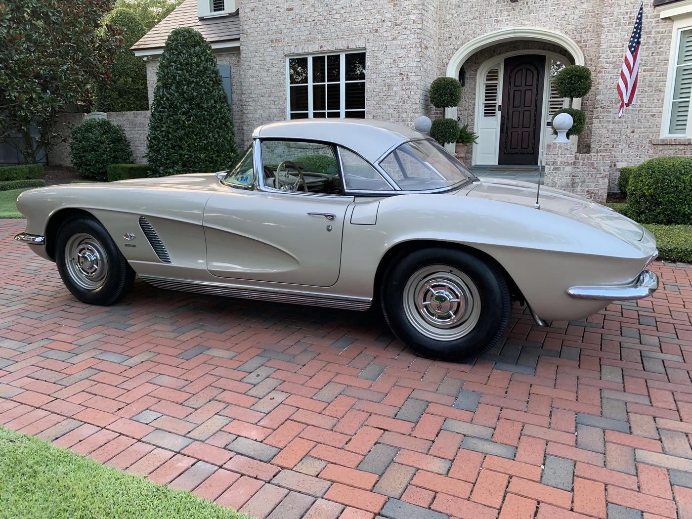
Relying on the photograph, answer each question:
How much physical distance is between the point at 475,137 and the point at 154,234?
10281 millimetres

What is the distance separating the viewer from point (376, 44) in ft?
39.9

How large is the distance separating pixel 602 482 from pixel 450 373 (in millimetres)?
1184

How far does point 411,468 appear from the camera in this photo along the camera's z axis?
8.09 feet

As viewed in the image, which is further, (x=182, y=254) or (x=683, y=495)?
(x=182, y=254)

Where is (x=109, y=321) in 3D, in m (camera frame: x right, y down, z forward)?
(-1.93, 0.51, 4.38)

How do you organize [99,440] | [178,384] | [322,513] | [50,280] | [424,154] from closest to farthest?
[322,513]
[99,440]
[178,384]
[424,154]
[50,280]

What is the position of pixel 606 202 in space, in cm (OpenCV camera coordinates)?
(457, -100, 944)

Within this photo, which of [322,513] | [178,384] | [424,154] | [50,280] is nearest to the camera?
[322,513]

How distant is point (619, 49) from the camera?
10609 millimetres

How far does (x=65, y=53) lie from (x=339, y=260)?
14086 mm

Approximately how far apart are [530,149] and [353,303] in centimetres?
1117

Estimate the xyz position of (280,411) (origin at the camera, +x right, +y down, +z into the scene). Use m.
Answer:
(-0.36, 0.84, 2.97)

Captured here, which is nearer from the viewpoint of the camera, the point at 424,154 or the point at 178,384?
the point at 178,384

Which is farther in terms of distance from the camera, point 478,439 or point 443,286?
point 443,286

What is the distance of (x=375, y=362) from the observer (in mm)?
3574

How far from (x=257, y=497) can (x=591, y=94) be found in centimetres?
1139

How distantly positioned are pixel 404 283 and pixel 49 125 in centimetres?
1587

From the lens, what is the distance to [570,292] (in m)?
3.13

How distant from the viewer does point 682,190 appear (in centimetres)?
734

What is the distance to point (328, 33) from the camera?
41.5 feet

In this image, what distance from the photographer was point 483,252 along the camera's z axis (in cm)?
333

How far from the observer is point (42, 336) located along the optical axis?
4.05 metres
